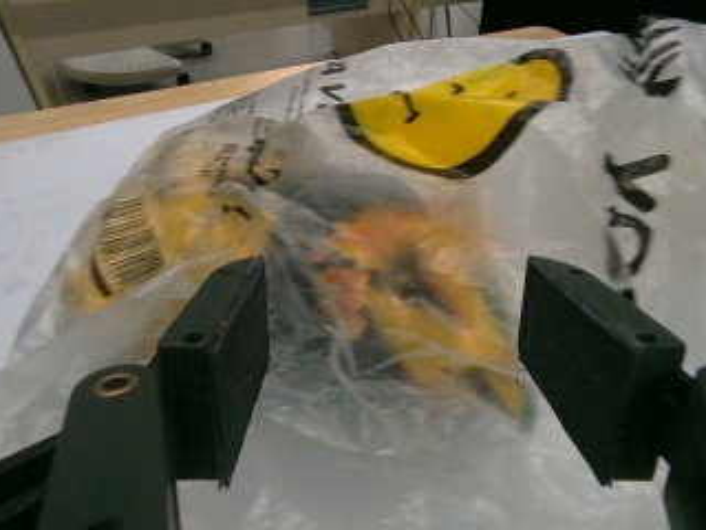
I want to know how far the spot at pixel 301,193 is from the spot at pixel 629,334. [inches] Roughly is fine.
5 inches
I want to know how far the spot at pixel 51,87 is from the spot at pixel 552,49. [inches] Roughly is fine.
65 inches
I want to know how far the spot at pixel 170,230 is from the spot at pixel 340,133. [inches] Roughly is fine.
3 inches
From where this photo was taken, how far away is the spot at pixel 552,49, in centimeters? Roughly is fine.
18 centimeters
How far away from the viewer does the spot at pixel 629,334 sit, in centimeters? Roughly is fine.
7 centimeters
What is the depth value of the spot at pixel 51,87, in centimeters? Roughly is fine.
142 centimeters
